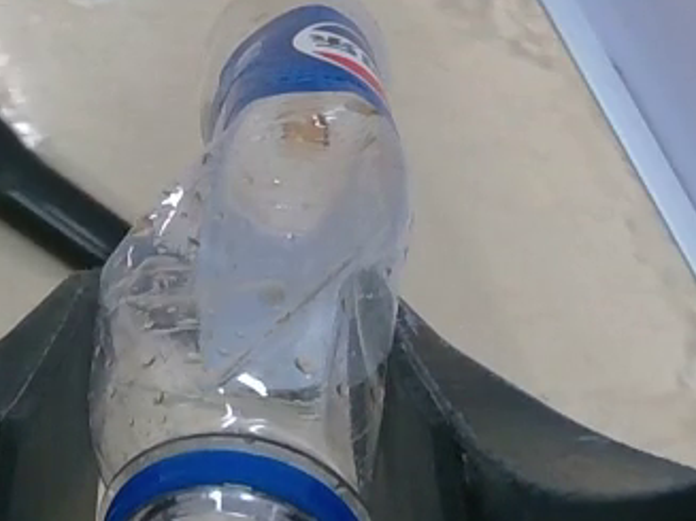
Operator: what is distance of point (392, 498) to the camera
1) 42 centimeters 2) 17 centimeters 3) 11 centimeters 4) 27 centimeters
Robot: 3
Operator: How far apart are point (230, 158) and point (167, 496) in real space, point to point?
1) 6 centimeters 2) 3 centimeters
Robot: 1
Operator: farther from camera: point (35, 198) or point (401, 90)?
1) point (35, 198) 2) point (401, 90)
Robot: 2
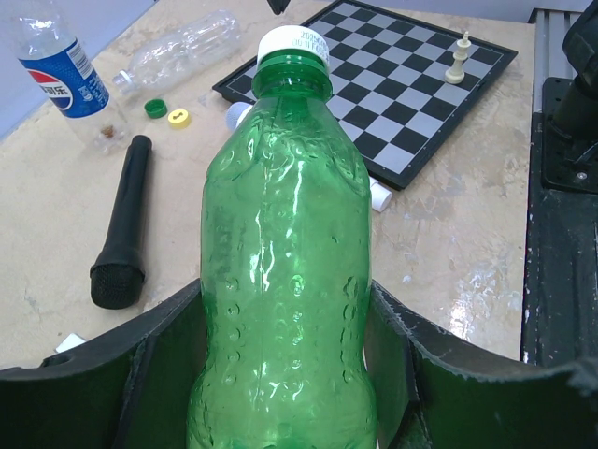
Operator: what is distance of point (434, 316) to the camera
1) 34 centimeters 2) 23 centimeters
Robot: 1
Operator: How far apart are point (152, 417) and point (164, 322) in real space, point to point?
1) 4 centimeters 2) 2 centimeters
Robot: 2
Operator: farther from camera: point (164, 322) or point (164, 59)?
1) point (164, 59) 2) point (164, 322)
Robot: 1
